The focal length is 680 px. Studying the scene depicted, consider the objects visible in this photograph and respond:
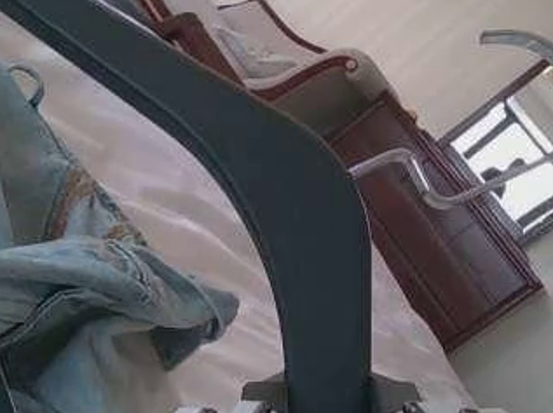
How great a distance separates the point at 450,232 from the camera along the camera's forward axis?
301.1 cm

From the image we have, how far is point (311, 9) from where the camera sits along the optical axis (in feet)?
13.049

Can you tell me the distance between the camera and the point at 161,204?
72.8 cm

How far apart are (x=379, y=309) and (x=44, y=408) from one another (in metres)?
0.937

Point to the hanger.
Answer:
[269,183]

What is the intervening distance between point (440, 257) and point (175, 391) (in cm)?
262.5

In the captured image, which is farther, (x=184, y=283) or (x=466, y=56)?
(x=466, y=56)

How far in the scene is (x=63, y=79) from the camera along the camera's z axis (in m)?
0.724

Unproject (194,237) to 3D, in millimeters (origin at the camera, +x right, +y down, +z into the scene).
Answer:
(-85, 33, 718)

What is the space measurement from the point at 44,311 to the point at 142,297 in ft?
0.193

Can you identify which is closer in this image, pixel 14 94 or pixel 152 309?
pixel 152 309

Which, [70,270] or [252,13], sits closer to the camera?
[70,270]

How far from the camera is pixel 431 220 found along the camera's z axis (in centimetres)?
303.9

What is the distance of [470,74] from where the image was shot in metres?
3.559

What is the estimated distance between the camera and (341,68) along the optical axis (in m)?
3.077

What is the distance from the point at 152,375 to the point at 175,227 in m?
0.219

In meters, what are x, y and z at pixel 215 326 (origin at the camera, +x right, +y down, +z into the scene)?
(-0.040, 0.079, 0.443)

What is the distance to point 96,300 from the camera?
350 mm
